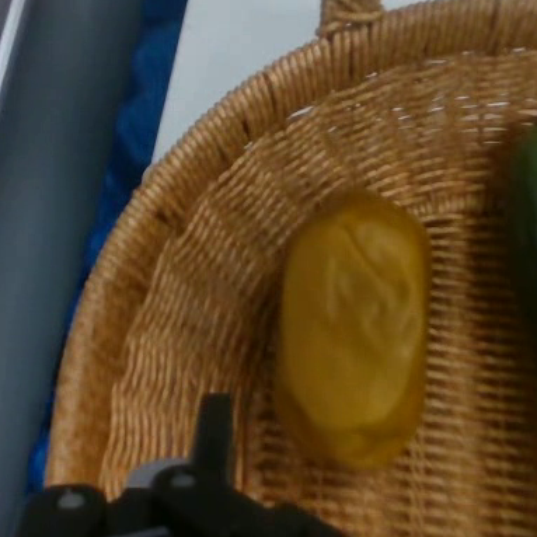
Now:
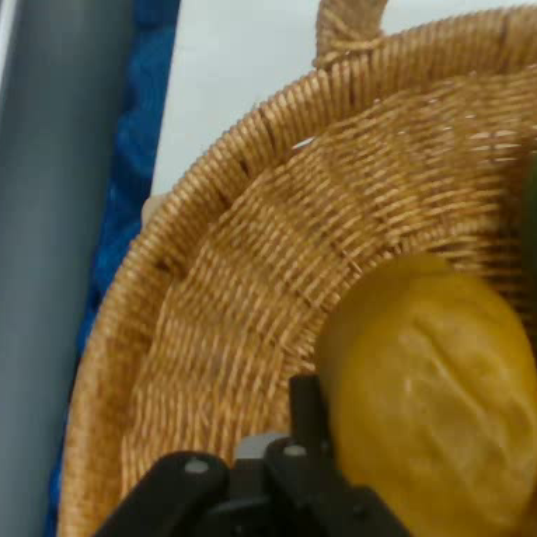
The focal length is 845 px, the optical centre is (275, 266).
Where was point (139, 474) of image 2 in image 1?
[125, 425]
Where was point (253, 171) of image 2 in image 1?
[253, 133]
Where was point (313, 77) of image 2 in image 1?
[315, 45]
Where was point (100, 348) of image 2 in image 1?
[98, 290]
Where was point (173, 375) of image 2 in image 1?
[165, 329]
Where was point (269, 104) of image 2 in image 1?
[273, 67]
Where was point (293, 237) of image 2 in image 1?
[288, 205]
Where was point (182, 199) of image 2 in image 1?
[185, 152]
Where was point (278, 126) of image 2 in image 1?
[280, 90]
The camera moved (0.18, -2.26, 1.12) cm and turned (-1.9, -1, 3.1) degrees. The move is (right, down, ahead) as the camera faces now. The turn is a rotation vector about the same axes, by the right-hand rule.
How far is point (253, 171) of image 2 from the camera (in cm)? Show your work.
Same point in image 1: (253, 133)
Lens distortion: small
With the camera's turn undone = (253, 133) rotated by (1.9, 1, -3.1) degrees = (260, 105)
Parallax in y = 105 - 171 = -66 px
Pixels from centre = 105 - 266 = -161 px
Depth = (focal length * move down - pixels from centre * move ahead) / parallax = (845 * (-2.26) - (-161) * 1.12) / (-66) = (-1909.7 - (-180.32)) / (-66) = -1729.38 / (-66) = 26.2 cm
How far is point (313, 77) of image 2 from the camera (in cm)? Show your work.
Same point in image 1: (315, 45)
Lens distortion: small
With the camera's turn undone = (315, 45) rotated by (1.9, 1, -3.1) degrees = (317, 12)
Parallax in y = 12 - 77 = -65 px
Pixels from centre = 12 - 266 = -254 px
Depth = (focal length * move down - pixels from centre * move ahead) / parallax = (845 * (-2.26) - (-254) * 1.12) / (-65) = (-1909.7 - (-284.48)) / (-65) = -1625.22 / (-65) = 25.0 cm
